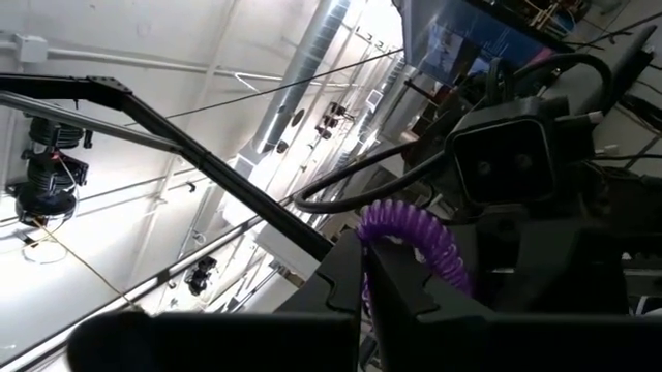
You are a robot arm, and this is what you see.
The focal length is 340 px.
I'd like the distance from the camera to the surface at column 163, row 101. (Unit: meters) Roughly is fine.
Roughly 2.6 meters.
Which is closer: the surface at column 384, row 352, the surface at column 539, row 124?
The surface at column 384, row 352.
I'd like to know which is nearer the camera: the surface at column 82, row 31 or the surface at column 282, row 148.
The surface at column 82, row 31.
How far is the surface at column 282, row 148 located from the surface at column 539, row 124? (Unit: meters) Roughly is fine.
Roughly 3.8 meters.
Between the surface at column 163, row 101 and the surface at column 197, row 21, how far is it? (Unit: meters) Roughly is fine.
Roughly 0.6 meters.
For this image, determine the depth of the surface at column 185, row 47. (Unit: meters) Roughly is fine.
Roughly 2.5 meters.
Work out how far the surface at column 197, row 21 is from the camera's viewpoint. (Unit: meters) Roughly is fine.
Roughly 2.4 meters.
